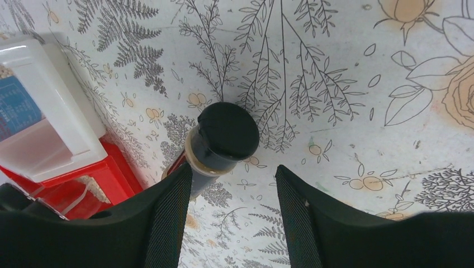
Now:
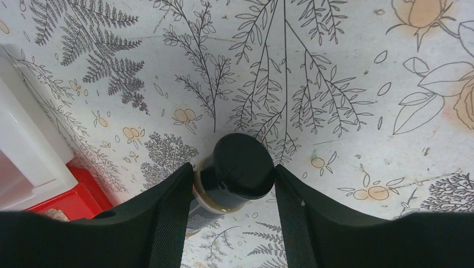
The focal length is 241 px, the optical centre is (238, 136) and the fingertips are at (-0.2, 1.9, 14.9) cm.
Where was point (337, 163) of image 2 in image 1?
[333, 152]
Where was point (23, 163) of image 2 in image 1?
[64, 134]
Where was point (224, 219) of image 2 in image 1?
[232, 199]
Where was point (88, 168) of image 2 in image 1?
[117, 144]
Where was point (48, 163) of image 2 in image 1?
[84, 136]
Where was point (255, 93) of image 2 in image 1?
[257, 81]
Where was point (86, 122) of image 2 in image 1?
[116, 102]
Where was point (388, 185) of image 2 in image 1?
[382, 176]
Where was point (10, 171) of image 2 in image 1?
[56, 140]
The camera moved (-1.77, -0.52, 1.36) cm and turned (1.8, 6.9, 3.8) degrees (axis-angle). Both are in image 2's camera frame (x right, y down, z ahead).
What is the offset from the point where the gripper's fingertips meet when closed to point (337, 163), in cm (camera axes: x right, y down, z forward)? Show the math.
Same point in image 1: (333, 152)
Lens distortion: small
Without the rotation = (333, 152) rotated by (-1.8, -6.9, -3.8) degrees = (302, 154)
Parallax in x = 302 − 337 = -35 px
Pixels from centre = 302 − 238 = 64 px
Depth = (focal length × move right − pixels from centre × move ahead) / parallax = (241 × (-1.77) − 64 × 1.36) / (-35) = (-426.57 − 87.04) / (-35) = -513.61 / (-35) = 14.7 cm
Right of the camera = (x − centre x) × depth / focal length = (337 − 238) × 14.7 / 241 = 6.0 cm
Down from the camera = (y − centre y) × depth / focal length = (163 − 136) × 14.7 / 241 = 1.6 cm
From the fingertips = (right, down, depth) − fingertips = (6.0, 1.6, 14.7) − (-0.2, 1.9, 14.9) = (6.2, -0.3, -0.2) cm
Between the fingers? no
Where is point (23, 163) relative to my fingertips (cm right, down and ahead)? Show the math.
Same point in image 1: (64, 134)
Lens distortion: small
Without the rotation = (64, 134) rotated by (-1.8, -6.9, -3.8) degrees = (16, 156)
Parallax in x = 16 − 23 = -7 px, too small to triangulate
Estimated depth ≈ 19.0 cm
Right of the camera ≈ -17.2 cm
Down from the camera ≈ 2.2 cm
From the fingertips = (right, down, depth) − fingertips = (-17.2, 2.2, 19.0) − (-0.2, 1.9, 14.9) = (-17.0, 0.3, 4.1) cm
Between the fingers? no
